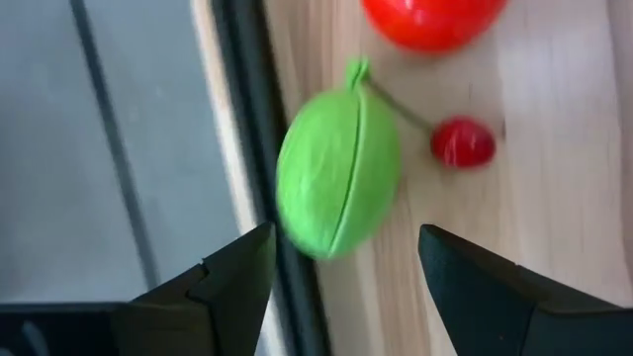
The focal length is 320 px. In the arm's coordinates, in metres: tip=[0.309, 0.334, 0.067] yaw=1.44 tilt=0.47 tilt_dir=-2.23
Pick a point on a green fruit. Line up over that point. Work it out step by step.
Green fruit: at (339, 170)
Spot straight below the gripper: (358, 229)
Gap right in the image ≈ -0.006 m
Gap up in the image ≈ 0.022 m
Image right, in the arm's axes = (cos(yaw), sin(yaw)) = (cos(1.44), sin(1.44)) = (0.130, 0.991)
Image up, in the arm's axes = (-sin(yaw), cos(yaw)) = (-0.991, 0.130)
Move = gap right × image right + gap up × image up = -0.006 × (0.130, 0.991) + 0.022 × (-0.991, 0.130) = (-0.023, -0.003) m
Goal = tip + move = (0.309, 0.334) + (-0.023, -0.003) = (0.286, 0.331) m
Distance to move = √((-0.023)² + (-0.003)²) = 0.023 m
Lined up before the move (within 0.02 m)? 0.023 ≥ 0.02, so no
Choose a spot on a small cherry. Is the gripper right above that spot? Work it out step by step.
Small cherry: at (463, 141)
Spot straight below the gripper: (358, 229)
Gap right in the image ≈ 0.035 m
Gap up in the image ≈ 0.032 m
Image right, in the arm's axes = (cos(yaw), sin(yaw)) = (cos(1.44), sin(1.44)) = (0.130, 0.991)
Image up, in the arm's axes = (-sin(yaw), cos(yaw)) = (-0.991, 0.130)
Move = gap right × image right + gap up × image up = 0.035 × (0.130, 0.991) + 0.032 × (-0.991, 0.130) = (-0.027, 0.039) m
Goal = tip + move = (0.309, 0.334) + (-0.027, 0.039) = (0.282, 0.373) m
Distance to move = √((-0.027)² + 0.039²) = 0.047 m
Lined up (within 0.02 m)? 0.047 ≥ 0.02, so no
